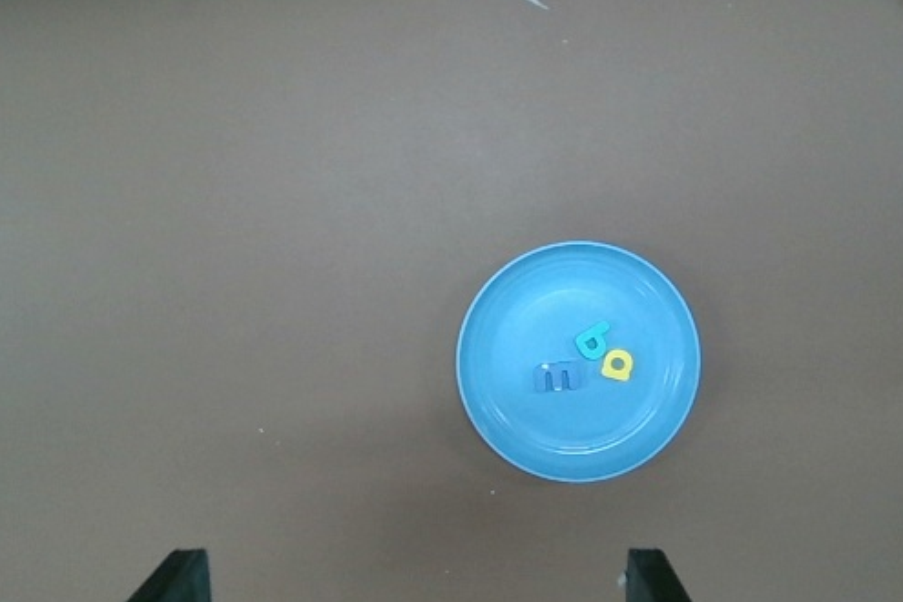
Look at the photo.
<question>if the hand moves 20cm straight ahead, does it still fall short of the blue plate at [579, 340]
(yes/no)</question>
<answer>yes</answer>
<question>Sideways adjustment for the blue plate at [579, 340]?</question>
<answer>10.4cm to the right</answer>
